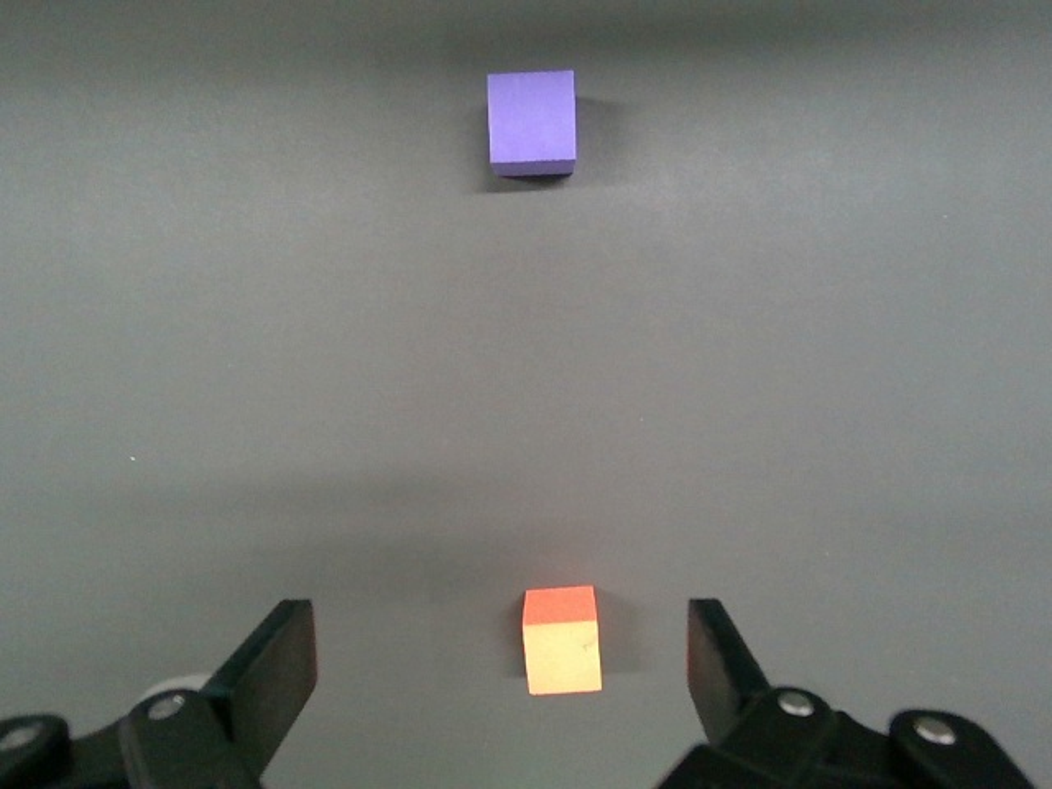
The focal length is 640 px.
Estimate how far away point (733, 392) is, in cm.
52.8
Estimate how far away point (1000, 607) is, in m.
0.552
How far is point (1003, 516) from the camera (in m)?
0.537
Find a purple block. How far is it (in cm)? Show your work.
Position in the image: (531, 102)
Endpoints: (489, 125), (574, 122)
Span in pixels = √((574 - 489)² + (125 - 122)²) = 85 px
Real span ≈ 6.1 cm
Depth = focal length × real span / span in pixels = 640 × 6.1 / 85 = 45.9 cm
